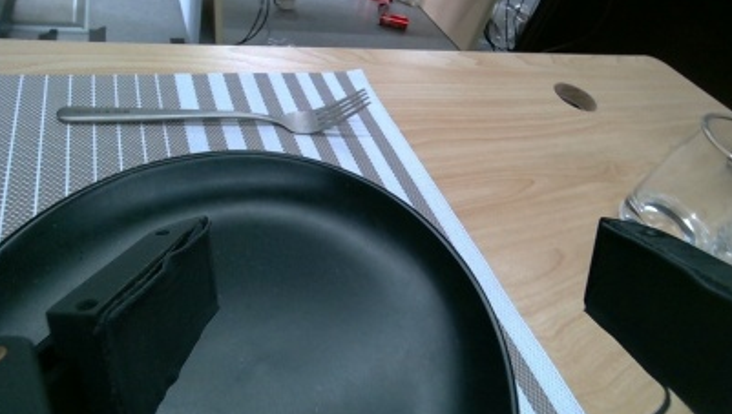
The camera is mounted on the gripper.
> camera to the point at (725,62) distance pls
106.5 centimetres
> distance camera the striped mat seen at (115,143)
23.2 centimetres
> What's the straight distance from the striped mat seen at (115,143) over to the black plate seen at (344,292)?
16.2 centimetres
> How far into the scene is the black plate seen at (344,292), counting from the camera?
19.6 centimetres
